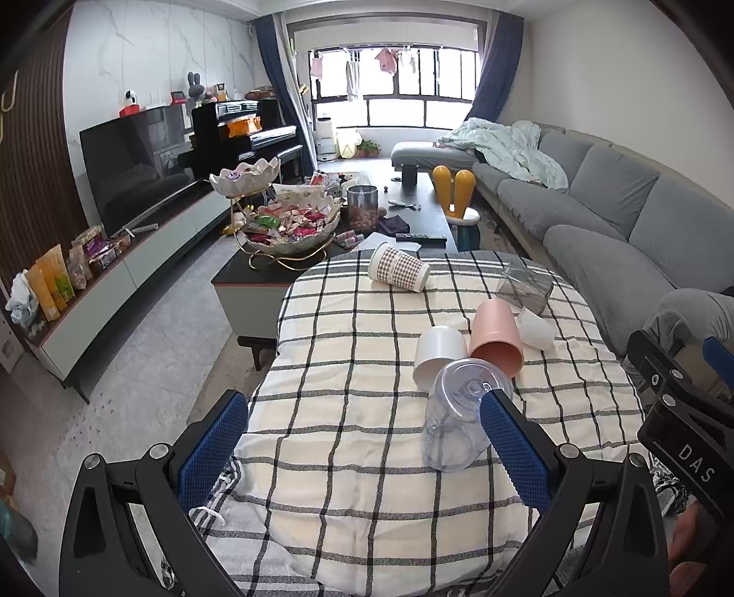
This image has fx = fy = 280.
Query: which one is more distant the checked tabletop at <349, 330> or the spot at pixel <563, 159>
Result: spot at pixel <563, 159>
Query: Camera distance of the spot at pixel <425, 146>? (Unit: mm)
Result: 2315
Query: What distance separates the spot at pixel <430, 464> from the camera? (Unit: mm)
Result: 255
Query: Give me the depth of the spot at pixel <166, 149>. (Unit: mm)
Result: 1462
